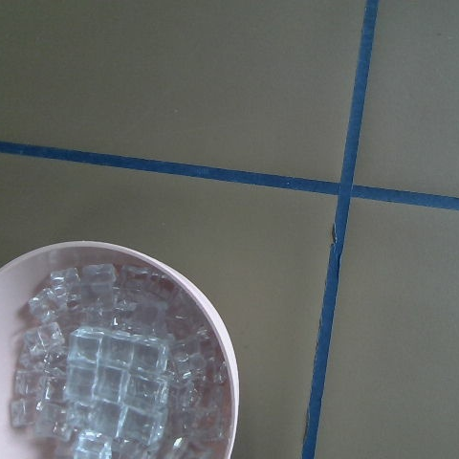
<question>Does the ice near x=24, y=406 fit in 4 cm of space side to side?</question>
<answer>yes</answer>
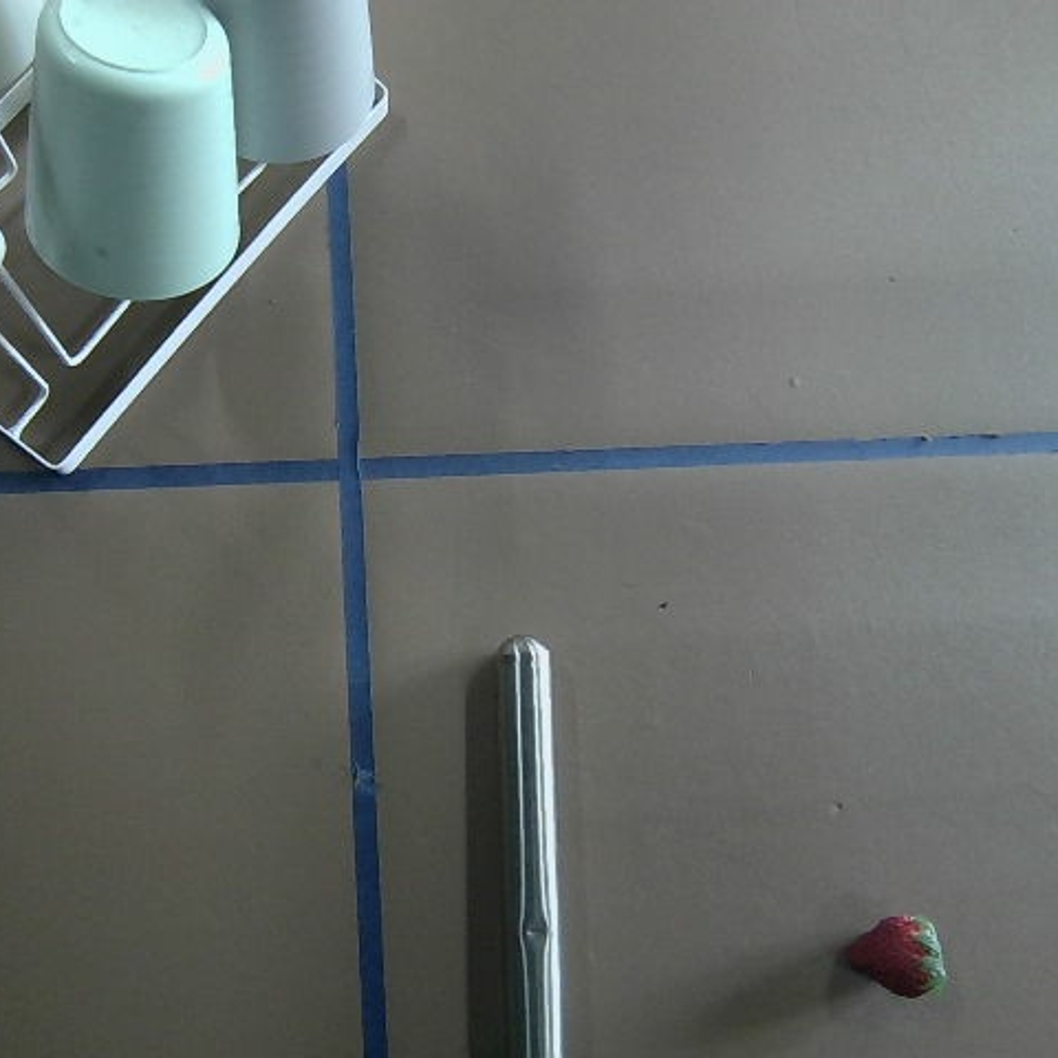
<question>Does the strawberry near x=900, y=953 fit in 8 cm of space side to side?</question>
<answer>yes</answer>
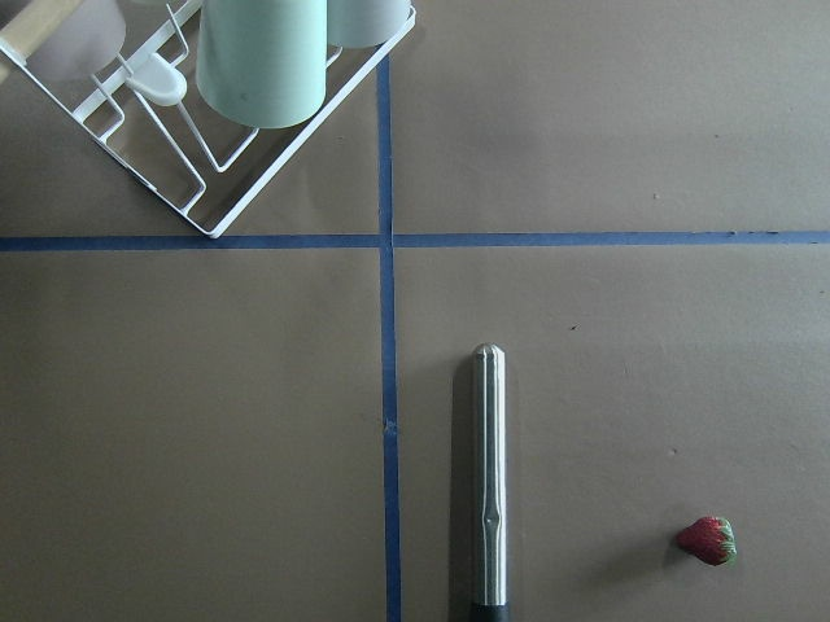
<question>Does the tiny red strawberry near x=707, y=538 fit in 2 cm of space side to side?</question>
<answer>no</answer>
